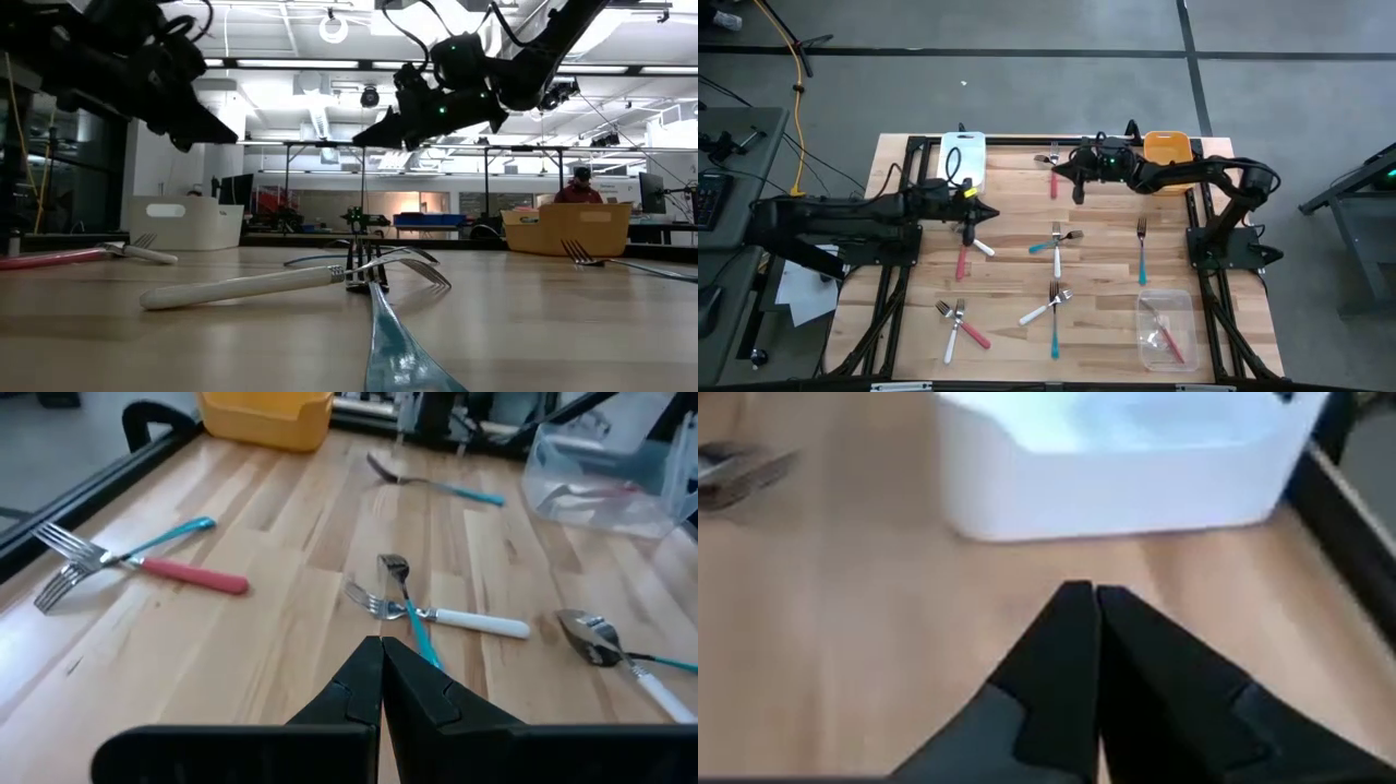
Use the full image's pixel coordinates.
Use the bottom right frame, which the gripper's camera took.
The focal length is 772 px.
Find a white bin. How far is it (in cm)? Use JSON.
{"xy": [1114, 410], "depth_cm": 48.2}
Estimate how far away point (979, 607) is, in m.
0.35
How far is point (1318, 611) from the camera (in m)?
0.36
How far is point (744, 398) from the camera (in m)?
0.48
